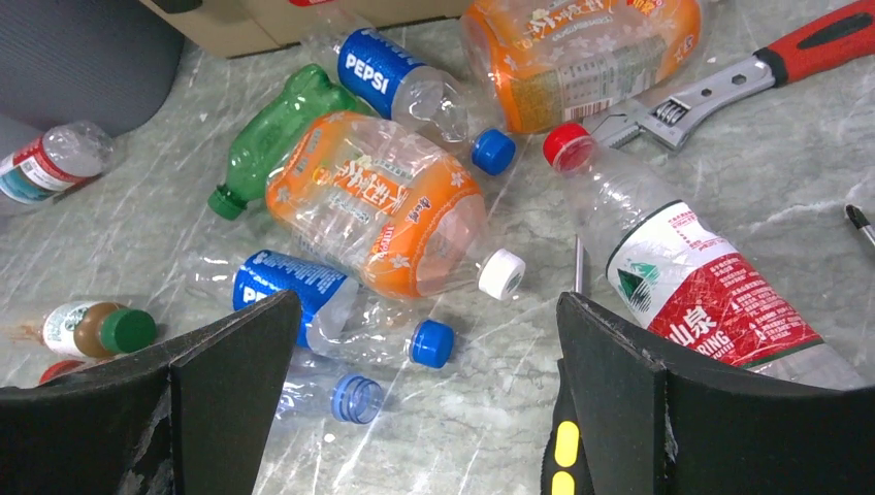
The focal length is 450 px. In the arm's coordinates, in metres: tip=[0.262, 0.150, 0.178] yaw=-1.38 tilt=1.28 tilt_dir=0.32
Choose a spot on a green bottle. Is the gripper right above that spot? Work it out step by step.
Green bottle: at (311, 97)
Where the gripper would land: (537, 362)
Gap right in the picture ≈ -0.164 m
Gap up in the picture ≈ 0.222 m
Picture right, in the arm's axes = (cos(yaw), sin(yaw)) = (cos(-1.38), sin(-1.38)) = (0.190, -0.982)
Picture up, in the arm's axes = (-sin(yaw), cos(yaw)) = (0.982, 0.190)
Move = gap right × picture right + gap up × picture up = -0.164 × (0.190, -0.982) + 0.222 × (0.982, 0.190) = (0.187, 0.203) m
Target = tip + move = (0.262, 0.150) + (0.187, 0.203) = (0.449, 0.353) m
Length of the move = √(0.187² + 0.203²) = 0.276 m
Lined up (within 0.02 m)? 0.276 ≥ 0.02, so no
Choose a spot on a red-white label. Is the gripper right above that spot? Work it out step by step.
Red-white label: at (693, 291)
Where the gripper would land: (537, 362)
Gap right in the picture ≈ 0.089 m
Gap up in the picture ≈ 0.019 m
Picture right, in the arm's axes = (cos(yaw), sin(yaw)) = (cos(-1.38), sin(-1.38)) = (0.190, -0.982)
Picture up, in the arm's axes = (-sin(yaw), cos(yaw)) = (0.982, 0.190)
Move = gap right × picture right + gap up × picture up = 0.089 × (0.190, -0.982) + 0.019 × (0.982, 0.190) = (0.036, -0.084) m
Target = tip + move = (0.262, 0.150) + (0.036, -0.084) = (0.298, 0.066) m
Length of the move = √(0.036² + (-0.084)²) = 0.091 m
Lined up (within 0.02 m)? 0.091 ≥ 0.02, so no
